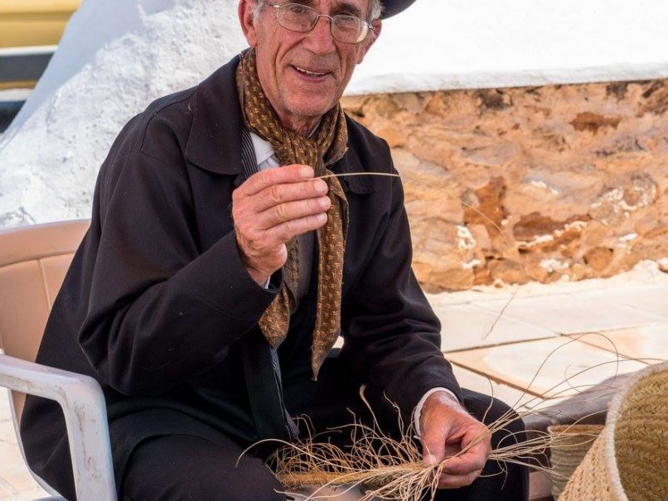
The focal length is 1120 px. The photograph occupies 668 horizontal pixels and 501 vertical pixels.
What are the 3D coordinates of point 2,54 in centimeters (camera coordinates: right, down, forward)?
(-232, -137, 785)

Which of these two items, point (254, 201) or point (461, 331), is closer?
point (254, 201)

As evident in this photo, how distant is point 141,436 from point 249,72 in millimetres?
677

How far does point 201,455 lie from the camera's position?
180cm

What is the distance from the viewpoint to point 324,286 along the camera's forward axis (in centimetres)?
200

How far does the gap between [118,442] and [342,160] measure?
0.66 metres

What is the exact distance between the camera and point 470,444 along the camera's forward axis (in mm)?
1841

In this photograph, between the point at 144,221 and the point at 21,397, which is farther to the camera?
the point at 21,397

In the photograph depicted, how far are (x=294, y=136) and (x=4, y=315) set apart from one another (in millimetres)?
689

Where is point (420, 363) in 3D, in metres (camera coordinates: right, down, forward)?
(0.16, 0.21, 2.10)

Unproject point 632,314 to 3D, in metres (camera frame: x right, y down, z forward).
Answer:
(1.14, 0.24, 4.28)

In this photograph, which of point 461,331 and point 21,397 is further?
point 461,331

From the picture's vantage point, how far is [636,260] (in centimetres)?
472

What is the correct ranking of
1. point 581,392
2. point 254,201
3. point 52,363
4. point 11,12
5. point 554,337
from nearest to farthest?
point 254,201
point 52,363
point 581,392
point 554,337
point 11,12

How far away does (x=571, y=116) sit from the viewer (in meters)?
4.35

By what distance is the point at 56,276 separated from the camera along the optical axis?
90.0 inches

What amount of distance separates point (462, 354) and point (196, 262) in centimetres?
222

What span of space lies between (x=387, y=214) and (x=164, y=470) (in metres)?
0.67

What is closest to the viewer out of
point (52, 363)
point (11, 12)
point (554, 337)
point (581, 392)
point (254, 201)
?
point (254, 201)

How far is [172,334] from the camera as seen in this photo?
5.64ft

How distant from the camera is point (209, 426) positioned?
1.95m

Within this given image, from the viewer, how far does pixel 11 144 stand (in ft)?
14.1

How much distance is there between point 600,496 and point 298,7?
3.34 ft
